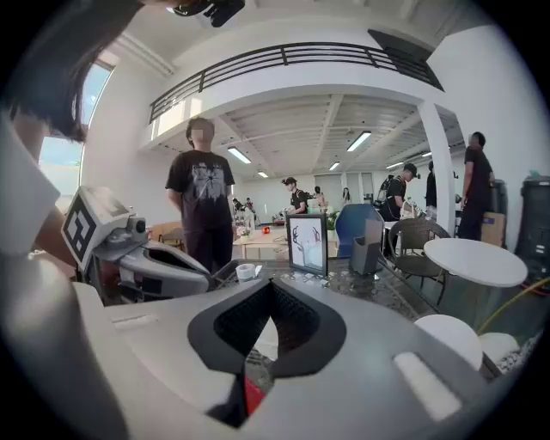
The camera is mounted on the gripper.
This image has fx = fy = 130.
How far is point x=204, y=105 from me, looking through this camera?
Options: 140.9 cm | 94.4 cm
140.9 cm
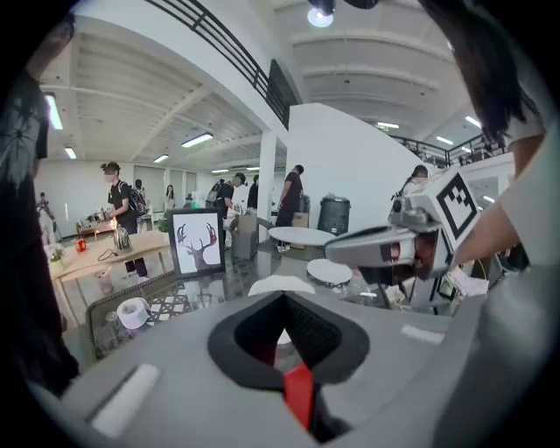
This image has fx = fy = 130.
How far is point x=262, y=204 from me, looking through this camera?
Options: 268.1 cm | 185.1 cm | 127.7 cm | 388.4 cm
268.1 cm
